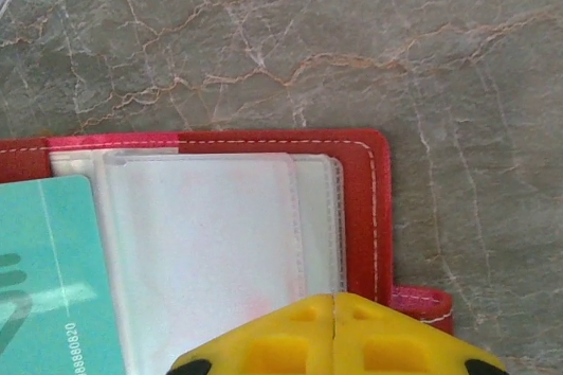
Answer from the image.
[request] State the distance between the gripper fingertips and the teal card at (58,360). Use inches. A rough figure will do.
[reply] 4 inches
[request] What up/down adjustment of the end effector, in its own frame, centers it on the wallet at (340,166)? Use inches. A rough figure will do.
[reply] up by 1 inch
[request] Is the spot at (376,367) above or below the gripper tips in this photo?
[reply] below
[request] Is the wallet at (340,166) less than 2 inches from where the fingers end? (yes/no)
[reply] yes
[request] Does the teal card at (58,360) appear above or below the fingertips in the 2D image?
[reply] below
